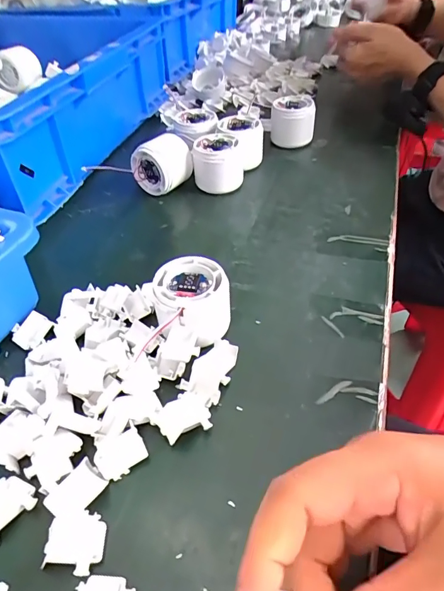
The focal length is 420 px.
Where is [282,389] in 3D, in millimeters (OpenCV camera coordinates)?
(43, 68, 303)

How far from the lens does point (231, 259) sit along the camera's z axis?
413 millimetres

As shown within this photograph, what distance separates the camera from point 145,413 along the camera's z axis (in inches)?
11.21

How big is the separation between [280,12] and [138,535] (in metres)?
1.106

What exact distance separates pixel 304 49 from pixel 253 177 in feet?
2.414

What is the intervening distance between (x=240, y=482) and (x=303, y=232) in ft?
0.866

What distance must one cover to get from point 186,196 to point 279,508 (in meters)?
0.412

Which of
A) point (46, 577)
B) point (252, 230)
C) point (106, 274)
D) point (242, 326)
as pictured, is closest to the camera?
point (46, 577)

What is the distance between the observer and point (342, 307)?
35.7 centimetres

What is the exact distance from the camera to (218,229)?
44.9 centimetres

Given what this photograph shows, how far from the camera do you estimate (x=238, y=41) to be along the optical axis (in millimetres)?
846

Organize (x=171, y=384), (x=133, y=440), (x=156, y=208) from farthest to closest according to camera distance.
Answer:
1. (x=156, y=208)
2. (x=171, y=384)
3. (x=133, y=440)

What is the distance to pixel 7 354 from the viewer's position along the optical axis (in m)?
0.337

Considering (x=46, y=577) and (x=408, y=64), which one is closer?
(x=46, y=577)

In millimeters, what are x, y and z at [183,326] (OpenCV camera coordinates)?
(-28, 23, 312)

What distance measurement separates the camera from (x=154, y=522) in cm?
24.2

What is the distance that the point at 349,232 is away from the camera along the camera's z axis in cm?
43.6

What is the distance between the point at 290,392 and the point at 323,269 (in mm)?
139

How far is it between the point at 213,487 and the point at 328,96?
0.696 metres

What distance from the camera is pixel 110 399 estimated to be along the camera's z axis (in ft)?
0.932

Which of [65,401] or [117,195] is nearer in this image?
[65,401]

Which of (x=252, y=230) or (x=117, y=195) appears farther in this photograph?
(x=117, y=195)

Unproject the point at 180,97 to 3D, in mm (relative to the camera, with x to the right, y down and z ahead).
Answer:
(-69, -329, 704)
